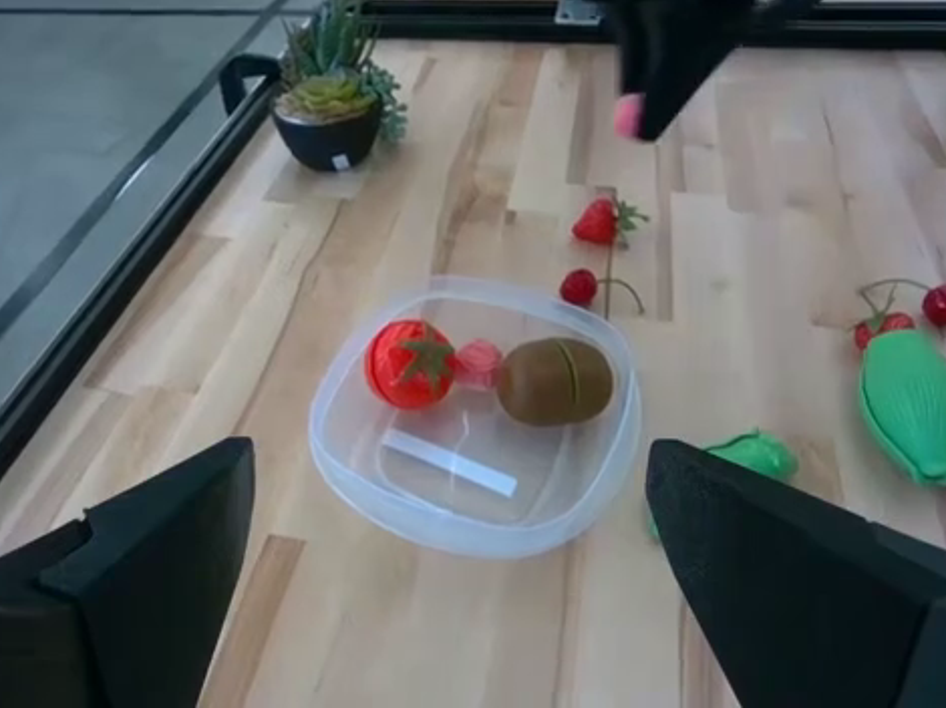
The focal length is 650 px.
Question: If someone pokes the right side of the red tomato-looking ball from the camera's perspective, does it slide closer or farther with respect to the fuzzy brown kiwi?
Answer: farther

Question: Going to the fuzzy brown kiwi after the red tomato-looking ball, would the gripper head right or left?
Answer: right

